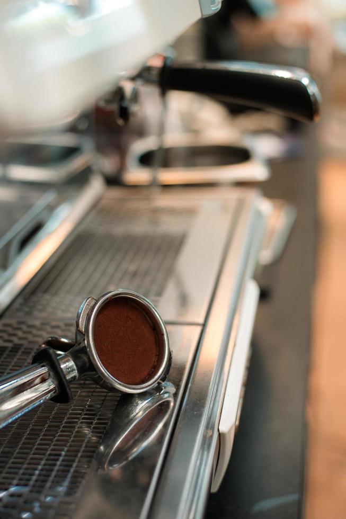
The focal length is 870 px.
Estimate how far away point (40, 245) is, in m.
0.746
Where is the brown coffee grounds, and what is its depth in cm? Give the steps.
Location: (126, 342)
Endpoints: (109, 300), (143, 382)
Apparent size = sqrt((143 - 109)^2 + (382 - 300)^2) = 89 px
Physical size ≈ 5.7 cm
Distance from the camera = focal length * physical size / apparent size = 870 * 5.7 / 89 = 55.7 cm
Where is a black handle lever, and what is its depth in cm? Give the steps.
Location: (245, 85)
Endpoints: (144, 69), (319, 98)
Apparent size = sqrt((319 - 144)^2 + (98 - 69)^2) = 177 px
Physical size ≈ 14.5 cm
Distance from the camera = focal length * physical size / apparent size = 870 * 14.5 / 177 = 71.3 cm
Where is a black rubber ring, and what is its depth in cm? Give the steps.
Location: (55, 373)
Endpoints: (42, 348), (68, 401)
Apparent size = sqrt((68 - 42)^2 + (401 - 348)^2) = 59 px
Physical size ≈ 3.6 cm
Distance from the camera = focal length * physical size / apparent size = 870 * 3.6 / 59 = 53.1 cm
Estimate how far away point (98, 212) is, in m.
0.837
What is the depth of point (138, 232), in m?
0.788
